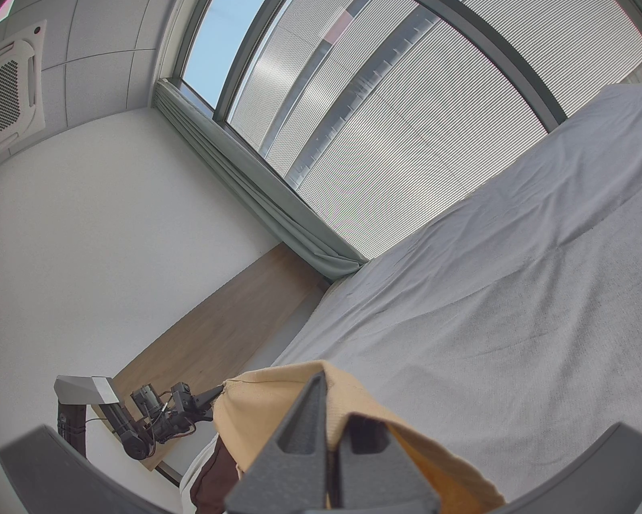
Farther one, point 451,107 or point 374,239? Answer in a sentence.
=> Between point 451,107 and point 374,239, the greater distance from the camera belongs to point 374,239.
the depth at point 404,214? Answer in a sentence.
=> The distance from the camera to point 404,214 comes out to 111.0 cm.
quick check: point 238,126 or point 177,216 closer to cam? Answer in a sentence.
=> Comparing point 238,126 with point 177,216, the nearer to the camera is point 177,216.
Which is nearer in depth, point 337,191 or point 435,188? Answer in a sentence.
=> Looking at point 337,191 and point 435,188, the camera sits closer to point 435,188.
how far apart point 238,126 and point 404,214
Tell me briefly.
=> The distance of point 238,126 from point 404,214 is about 137.4 cm.
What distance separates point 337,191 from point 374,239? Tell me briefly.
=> Point 337,191 and point 374,239 are 37.2 cm apart.
